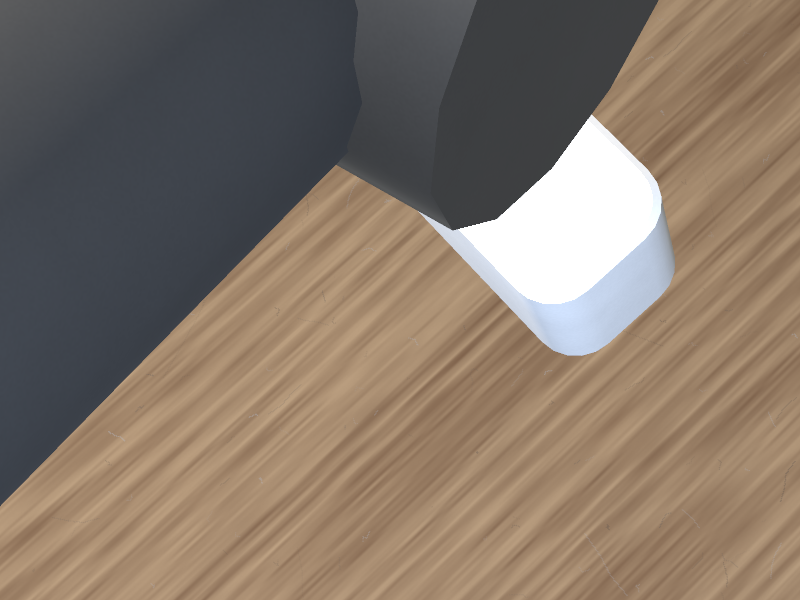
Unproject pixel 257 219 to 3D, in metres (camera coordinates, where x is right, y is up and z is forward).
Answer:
(-0.025, 0.014, 0.349)

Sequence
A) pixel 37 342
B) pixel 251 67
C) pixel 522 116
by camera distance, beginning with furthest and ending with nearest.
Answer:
1. pixel 522 116
2. pixel 251 67
3. pixel 37 342

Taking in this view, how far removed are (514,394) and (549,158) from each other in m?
0.639

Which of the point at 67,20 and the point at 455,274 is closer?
the point at 67,20

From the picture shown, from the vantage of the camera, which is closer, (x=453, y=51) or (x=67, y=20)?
(x=67, y=20)

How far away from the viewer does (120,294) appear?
32.0 centimetres

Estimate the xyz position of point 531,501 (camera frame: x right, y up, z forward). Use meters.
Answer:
(0.067, -0.102, 1.026)

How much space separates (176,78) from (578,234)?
0.189 metres

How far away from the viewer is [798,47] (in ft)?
3.729

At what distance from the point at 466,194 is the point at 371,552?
652mm

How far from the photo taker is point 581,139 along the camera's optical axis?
500mm

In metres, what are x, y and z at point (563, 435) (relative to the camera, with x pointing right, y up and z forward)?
(0.084, -0.070, 1.041)

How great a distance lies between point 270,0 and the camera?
1.107 ft

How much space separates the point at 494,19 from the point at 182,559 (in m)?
0.710

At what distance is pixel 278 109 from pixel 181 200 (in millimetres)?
26

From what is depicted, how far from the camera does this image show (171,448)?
105.3 cm

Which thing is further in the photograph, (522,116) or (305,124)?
(522,116)

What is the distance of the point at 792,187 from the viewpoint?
1.097 meters

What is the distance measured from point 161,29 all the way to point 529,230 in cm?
18.8

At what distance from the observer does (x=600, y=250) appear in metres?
0.492

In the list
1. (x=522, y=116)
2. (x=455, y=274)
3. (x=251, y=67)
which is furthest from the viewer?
(x=455, y=274)

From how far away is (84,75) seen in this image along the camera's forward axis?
12.39 inches

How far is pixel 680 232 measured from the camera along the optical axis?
1.089 metres
